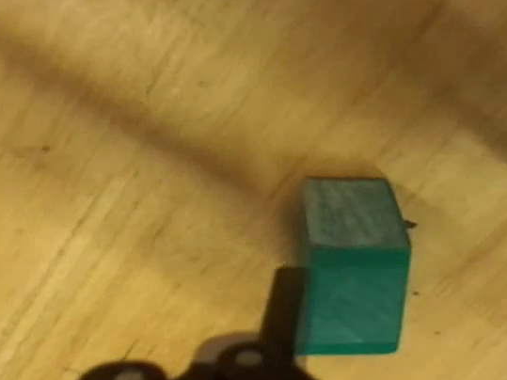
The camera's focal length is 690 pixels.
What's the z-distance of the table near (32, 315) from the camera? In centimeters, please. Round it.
22 centimeters.
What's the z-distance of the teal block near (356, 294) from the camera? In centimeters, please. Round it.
18 centimeters.
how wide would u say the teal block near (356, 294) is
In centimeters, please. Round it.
3 centimeters.
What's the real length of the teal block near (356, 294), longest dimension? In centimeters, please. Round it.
5 centimeters.
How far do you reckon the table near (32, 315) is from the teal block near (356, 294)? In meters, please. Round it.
0.11 meters.
